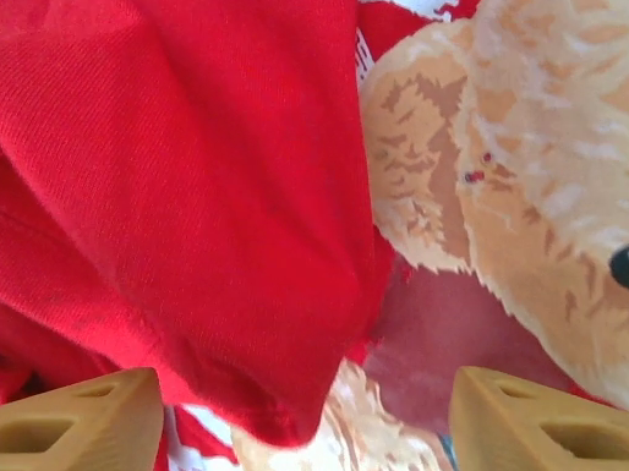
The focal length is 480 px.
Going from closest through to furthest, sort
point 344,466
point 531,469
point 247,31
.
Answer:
point 531,469 → point 247,31 → point 344,466

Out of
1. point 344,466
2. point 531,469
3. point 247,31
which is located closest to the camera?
point 531,469

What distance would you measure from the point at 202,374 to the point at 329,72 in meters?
0.060

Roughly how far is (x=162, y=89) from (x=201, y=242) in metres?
0.028

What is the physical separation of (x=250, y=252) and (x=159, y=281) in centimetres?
1.6

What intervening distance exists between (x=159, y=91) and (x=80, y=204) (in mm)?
24

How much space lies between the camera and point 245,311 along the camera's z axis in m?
0.085

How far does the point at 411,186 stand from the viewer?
0.087 metres

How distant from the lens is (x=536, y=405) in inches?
3.02

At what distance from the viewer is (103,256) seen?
0.253 feet

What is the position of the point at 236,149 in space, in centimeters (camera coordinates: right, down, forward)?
(-1.4, -1.6, 8.8)

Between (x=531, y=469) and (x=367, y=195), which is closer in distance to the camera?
(x=531, y=469)

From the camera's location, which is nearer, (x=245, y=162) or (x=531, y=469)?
(x=531, y=469)

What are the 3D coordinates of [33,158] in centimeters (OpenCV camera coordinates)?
(-4.4, -1.2, 7.4)

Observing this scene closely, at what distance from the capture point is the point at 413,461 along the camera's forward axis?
0.110 metres

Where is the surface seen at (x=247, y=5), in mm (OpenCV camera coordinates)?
(-12, -42, 86)

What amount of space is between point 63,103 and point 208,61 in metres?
0.026

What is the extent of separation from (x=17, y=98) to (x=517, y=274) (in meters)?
0.086

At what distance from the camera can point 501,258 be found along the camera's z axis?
3.25 inches

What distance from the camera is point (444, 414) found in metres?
0.104

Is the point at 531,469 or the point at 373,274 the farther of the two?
the point at 373,274

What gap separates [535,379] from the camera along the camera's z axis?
0.289 ft

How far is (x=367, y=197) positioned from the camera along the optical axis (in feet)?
0.283
